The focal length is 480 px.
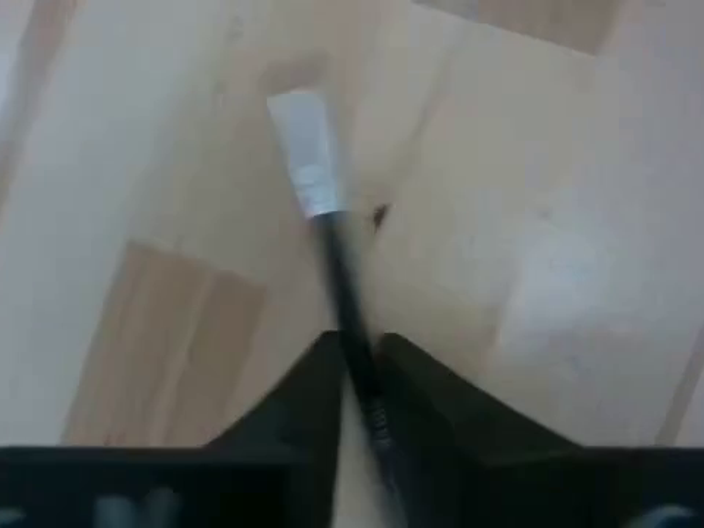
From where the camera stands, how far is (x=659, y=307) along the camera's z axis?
0.321 ft

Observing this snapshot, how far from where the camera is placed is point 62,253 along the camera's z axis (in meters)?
0.102

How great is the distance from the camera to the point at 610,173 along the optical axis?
9.8 centimetres

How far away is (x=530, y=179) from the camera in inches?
3.82

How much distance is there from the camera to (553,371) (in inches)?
3.81

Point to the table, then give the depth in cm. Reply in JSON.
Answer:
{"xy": [578, 220], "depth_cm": 9.7}

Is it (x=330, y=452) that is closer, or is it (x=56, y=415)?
(x=330, y=452)

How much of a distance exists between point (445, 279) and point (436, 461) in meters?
0.037

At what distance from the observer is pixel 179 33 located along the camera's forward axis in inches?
3.85

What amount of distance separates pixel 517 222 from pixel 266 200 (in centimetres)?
5.0

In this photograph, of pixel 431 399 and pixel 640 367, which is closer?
pixel 431 399

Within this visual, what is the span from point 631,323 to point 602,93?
4.6cm

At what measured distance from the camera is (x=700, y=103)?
97 millimetres

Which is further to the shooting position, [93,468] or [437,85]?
[437,85]

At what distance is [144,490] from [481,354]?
74 millimetres

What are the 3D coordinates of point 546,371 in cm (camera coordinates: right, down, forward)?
(3.8, 2.1, 9.7)

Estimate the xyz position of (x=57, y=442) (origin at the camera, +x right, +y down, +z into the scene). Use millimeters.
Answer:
(-68, 41, 104)

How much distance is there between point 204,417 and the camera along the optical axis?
0.099m
